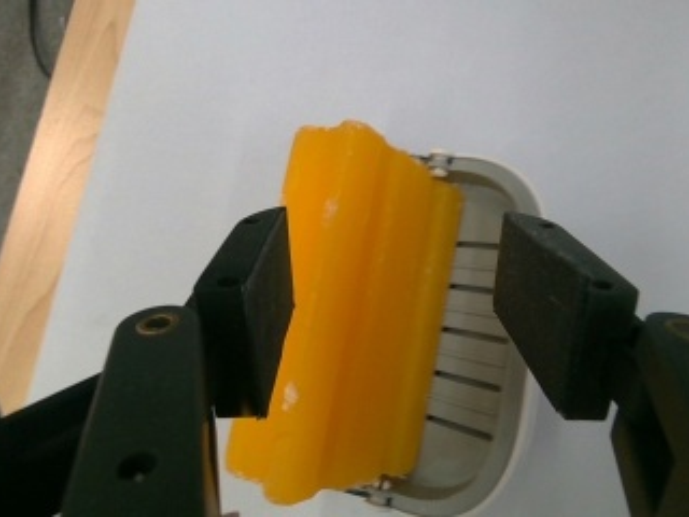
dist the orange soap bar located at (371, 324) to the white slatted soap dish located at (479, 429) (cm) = 6.0
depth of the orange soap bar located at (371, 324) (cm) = 14.2
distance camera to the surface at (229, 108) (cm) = 24.8
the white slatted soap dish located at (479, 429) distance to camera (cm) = 16.2
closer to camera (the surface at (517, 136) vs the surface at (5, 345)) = surface at (517, 136)
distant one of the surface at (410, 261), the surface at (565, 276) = surface at (410, 261)
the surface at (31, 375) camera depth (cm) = 25.4
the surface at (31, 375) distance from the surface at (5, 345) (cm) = 2.6
